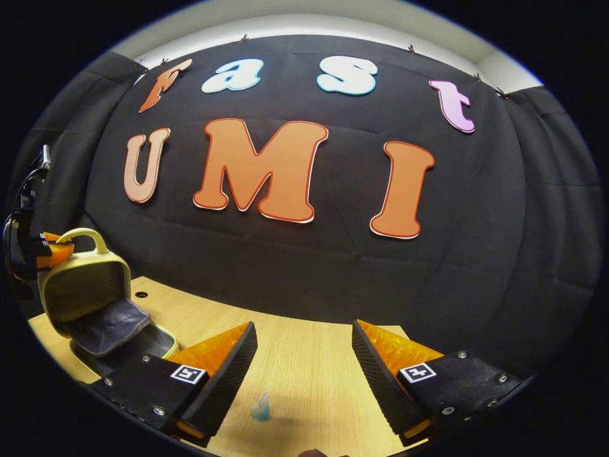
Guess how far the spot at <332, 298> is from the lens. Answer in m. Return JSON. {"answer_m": 0.599}
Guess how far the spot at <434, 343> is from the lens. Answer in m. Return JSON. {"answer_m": 0.611}
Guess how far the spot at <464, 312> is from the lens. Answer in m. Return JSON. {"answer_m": 0.573}
